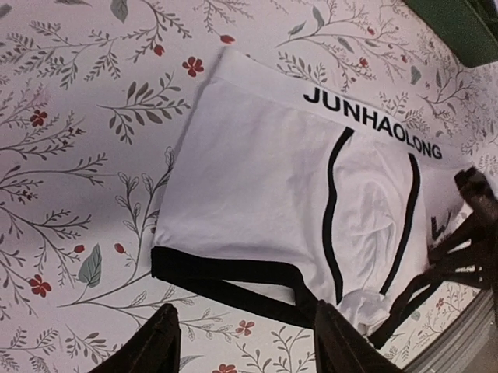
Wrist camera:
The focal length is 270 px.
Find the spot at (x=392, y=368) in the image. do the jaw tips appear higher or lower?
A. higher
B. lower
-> A
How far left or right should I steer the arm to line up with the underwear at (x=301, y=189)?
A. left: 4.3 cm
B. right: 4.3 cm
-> B
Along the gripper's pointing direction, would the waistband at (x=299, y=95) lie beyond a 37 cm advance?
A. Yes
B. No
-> B
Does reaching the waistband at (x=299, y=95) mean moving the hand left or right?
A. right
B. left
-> A
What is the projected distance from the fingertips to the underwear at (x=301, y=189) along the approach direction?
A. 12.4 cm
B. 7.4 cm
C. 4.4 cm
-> A
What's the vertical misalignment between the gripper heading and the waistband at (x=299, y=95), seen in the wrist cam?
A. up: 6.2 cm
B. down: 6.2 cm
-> A
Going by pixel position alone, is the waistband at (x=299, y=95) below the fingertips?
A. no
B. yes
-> A
